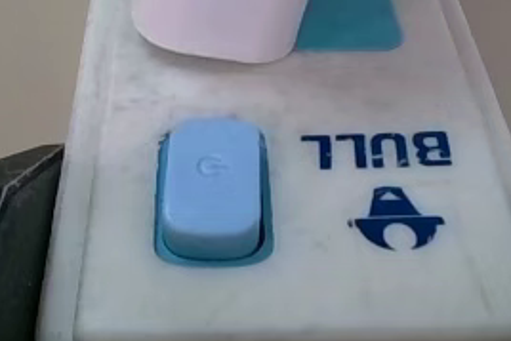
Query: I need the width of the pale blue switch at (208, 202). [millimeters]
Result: 11 mm
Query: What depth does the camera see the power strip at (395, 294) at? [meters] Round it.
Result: 0.08 m
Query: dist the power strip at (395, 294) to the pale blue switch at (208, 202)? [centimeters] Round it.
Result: 2 cm
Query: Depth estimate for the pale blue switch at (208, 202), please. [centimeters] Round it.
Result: 8 cm
